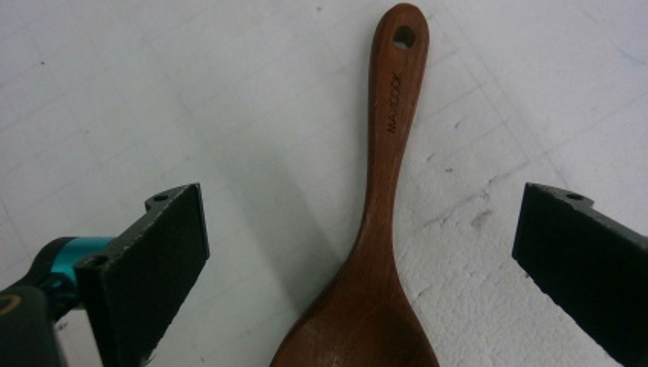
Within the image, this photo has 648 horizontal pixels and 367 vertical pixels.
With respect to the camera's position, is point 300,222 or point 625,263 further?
point 300,222

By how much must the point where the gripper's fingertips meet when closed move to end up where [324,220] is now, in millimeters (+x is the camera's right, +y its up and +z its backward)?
(-8, -10, -29)

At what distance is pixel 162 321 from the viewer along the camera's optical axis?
0.224 ft

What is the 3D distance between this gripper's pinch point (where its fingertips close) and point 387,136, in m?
0.04

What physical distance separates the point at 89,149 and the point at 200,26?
7.5 cm

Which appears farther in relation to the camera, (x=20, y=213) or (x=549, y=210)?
(x=20, y=213)

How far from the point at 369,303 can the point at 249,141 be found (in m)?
0.08

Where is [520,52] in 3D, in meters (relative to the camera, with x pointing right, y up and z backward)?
(0.086, 0.057, -0.145)

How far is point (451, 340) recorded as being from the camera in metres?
0.14

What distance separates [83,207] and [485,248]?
0.580ft

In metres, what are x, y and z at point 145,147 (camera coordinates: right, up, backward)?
(-0.079, 0.016, -0.148)

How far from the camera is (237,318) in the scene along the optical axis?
14.0 cm

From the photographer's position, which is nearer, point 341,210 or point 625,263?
point 625,263

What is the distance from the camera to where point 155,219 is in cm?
6.7

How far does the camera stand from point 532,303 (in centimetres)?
13.6

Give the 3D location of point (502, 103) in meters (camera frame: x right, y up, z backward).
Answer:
(0.079, 0.035, -0.147)

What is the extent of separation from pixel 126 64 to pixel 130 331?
13.5 centimetres

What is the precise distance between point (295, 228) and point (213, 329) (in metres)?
0.06

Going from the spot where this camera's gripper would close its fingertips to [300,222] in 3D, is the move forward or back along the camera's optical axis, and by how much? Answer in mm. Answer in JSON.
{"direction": "forward", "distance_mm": 30}

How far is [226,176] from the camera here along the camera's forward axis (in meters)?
0.14

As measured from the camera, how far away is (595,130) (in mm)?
142

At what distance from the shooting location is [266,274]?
141 millimetres

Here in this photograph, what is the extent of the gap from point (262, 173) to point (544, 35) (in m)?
0.14

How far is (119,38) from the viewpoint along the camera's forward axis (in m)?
0.15

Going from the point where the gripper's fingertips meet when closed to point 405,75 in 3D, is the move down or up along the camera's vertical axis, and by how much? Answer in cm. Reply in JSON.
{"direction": "up", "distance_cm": 5.1}
